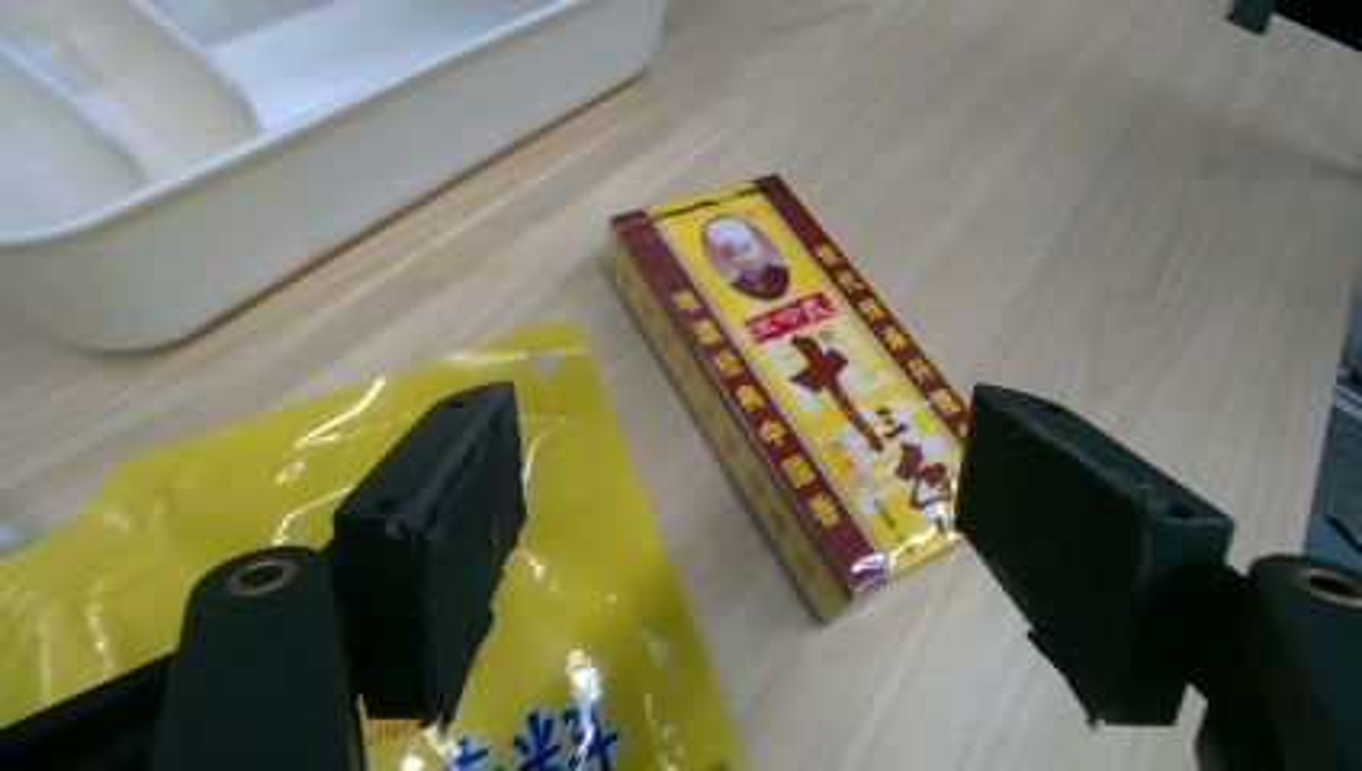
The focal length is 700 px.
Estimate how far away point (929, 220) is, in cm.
25.4
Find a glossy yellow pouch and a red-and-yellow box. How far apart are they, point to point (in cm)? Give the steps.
Glossy yellow pouch: pixel (589, 695), depth ≈ 13.3 cm
Red-and-yellow box: pixel (830, 409), depth ≈ 17.2 cm
Gap in the image plane ≈ 7.6 cm
Depth gap = 17.2 − 13.3 = 3.9 cm
Total distance = √(gap in the image plane² + depth gap²) = √(7.6² + 3.9²) = 8.5 cm
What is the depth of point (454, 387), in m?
0.163
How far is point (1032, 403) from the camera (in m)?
0.092
